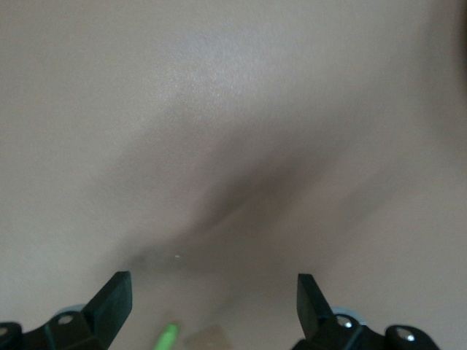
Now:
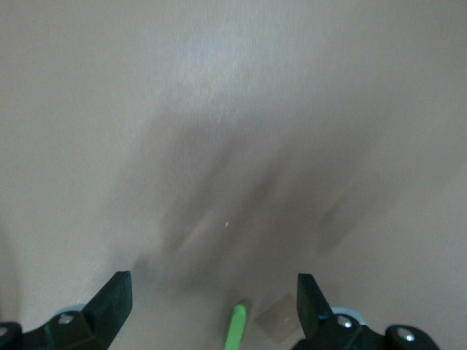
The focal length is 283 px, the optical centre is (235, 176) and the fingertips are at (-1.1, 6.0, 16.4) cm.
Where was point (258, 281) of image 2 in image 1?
[193, 309]
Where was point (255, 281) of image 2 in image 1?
[190, 308]
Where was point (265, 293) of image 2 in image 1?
[197, 317]
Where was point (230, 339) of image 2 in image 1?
out of view
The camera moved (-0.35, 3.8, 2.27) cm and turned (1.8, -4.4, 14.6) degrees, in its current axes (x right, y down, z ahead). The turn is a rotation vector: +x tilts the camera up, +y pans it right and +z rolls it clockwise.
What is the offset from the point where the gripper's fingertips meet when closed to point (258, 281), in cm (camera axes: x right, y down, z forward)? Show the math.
Same point in image 1: (193, 309)
Lens distortion: small
Without the rotation = (193, 309) rotated by (-1.8, 4.4, -14.6) degrees = (251, 323)
Shift in y = 323 − 281 = 42 px
Pixels from centre = 323 − 176 = 147 px
Depth = (focal length × move down − pixels from centre × move ahead) ÷ shift = (283 × 3.8 − 147 × 2.27) ÷ 42 = (1075.4 − 333.69) ÷ 42 = 741.71 ÷ 42 = 17.7 cm
Right of the camera = (x − centre x) × depth ÷ focal length = (258 − 235) × 17.7 ÷ 283 = 1.4 cm
Down from the camera = (y − centre y) × depth ÷ focal length = (281 − 176) × 17.7 ÷ 283 = 6.6 cm
From the fingertips = (right, down, depth) − fingertips = (1.4, 6.6, 17.7) − (-1.1, 6.0, 16.4) = (2.5, 0.6, 1.3) cm
Would the fingertips close on that exact spot? maybe
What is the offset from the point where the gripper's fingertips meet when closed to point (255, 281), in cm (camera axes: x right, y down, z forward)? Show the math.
Same point in image 1: (190, 308)
Lens distortion: small
Without the rotation = (190, 308) rotated by (-1.8, 4.4, -14.6) degrees = (247, 323)
Shift in y = 323 − 281 = 42 px
Pixels from centre = 323 − 176 = 147 px
Depth = (focal length × move down − pixels from centre × move ahead) ÷ shift = (283 × 3.8 − 147 × 2.27) ÷ 42 = (1075.4 − 333.69) ÷ 42 = 741.71 ÷ 42 = 17.7 cm
Right of the camera = (x − centre x) × depth ÷ focal length = (255 − 235) × 17.7 ÷ 283 = 1.3 cm
Down from the camera = (y − centre y) × depth ÷ focal length = (281 − 176) × 17.7 ÷ 283 = 6.6 cm
From the fingertips = (right, down, depth) − fingertips = (1.3, 6.6, 17.7) − (-1.1, 6.0, 16.4) = (2.4, 0.6, 1.3) cm
Would the fingertips close on that exact spot? maybe
